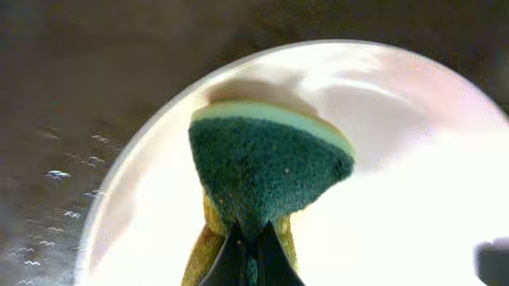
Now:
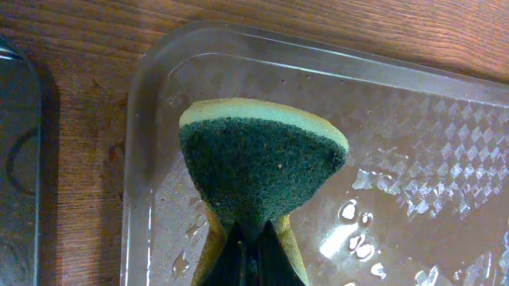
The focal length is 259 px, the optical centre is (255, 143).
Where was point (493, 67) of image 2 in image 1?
out of view
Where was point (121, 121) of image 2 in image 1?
out of view
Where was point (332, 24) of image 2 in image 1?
out of view
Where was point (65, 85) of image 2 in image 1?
out of view
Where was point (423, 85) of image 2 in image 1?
out of view
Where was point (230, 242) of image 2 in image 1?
on the gripper
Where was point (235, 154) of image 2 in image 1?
moved
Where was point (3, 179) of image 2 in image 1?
out of view
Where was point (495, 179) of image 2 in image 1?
out of view
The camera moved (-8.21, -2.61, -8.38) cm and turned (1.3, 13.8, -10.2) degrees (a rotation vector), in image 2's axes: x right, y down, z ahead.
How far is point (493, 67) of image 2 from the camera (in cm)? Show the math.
Match in image 1: out of view, so can't triangulate
Depth by eye ≈ 24.1 cm
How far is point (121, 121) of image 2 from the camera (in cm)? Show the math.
Match in image 1: out of view, so can't triangulate
Depth by eye ≈ 14.4 cm
